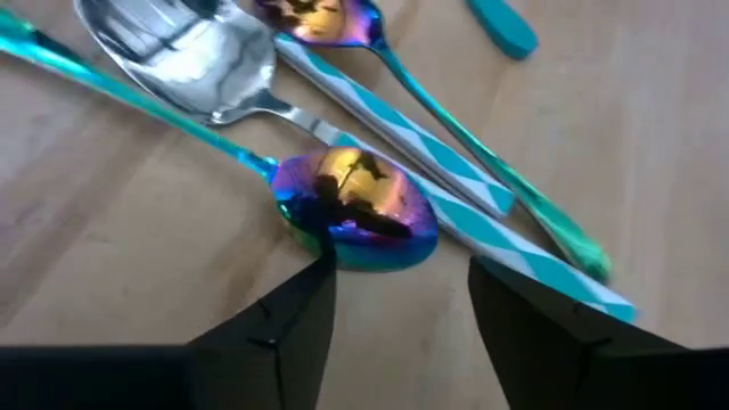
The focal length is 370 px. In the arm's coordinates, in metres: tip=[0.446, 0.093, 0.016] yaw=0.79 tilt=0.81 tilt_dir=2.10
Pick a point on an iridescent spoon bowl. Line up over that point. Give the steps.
Iridescent spoon bowl: at (354, 214)
Spot straight below the gripper: (402, 268)
Error right in the image ≈ -0.018 m
Error up in the image ≈ 0.010 m
Image right, in the arm's axes = (cos(yaw), sin(yaw)) = (cos(0.79), sin(0.79)) = (0.704, 0.710)
Image up, in the arm's axes = (-sin(yaw), cos(yaw)) = (-0.710, 0.704)
Move = error right × image right + error up × image up = -0.018 × (0.704, 0.710) + 0.010 × (-0.710, 0.704) = (-0.020, -0.006) m
Goal = tip + move = (0.446, 0.093) + (-0.020, -0.006) = (0.426, 0.087) m
Distance to move = √((-0.020)² + (-0.006)²) = 0.021 m
Lined up before the move (within 0.02 m)? 0.021 ≥ 0.02, so no
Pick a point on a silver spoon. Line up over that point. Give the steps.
Silver spoon: at (194, 57)
Spot straight below the gripper: (402, 268)
Error right in the image ≈ -0.068 m
Error up in the image ≈ 0.062 m
Image right, in the arm's axes = (cos(yaw), sin(yaw)) = (cos(0.79), sin(0.79)) = (0.704, 0.710)
Image up, in the arm's axes = (-sin(yaw), cos(yaw)) = (-0.710, 0.704)
Move = error right × image right + error up × image up = -0.068 × (0.704, 0.710) + 0.062 × (-0.710, 0.704) = (-0.092, -0.005) m
Goal = tip + move = (0.446, 0.093) + (-0.092, -0.005) = (0.354, 0.088) m
Distance to move = √((-0.092)² + (-0.005)²) = 0.092 m
Lined up before the move (within 0.02 m)? 0.092 ≥ 0.02, so no
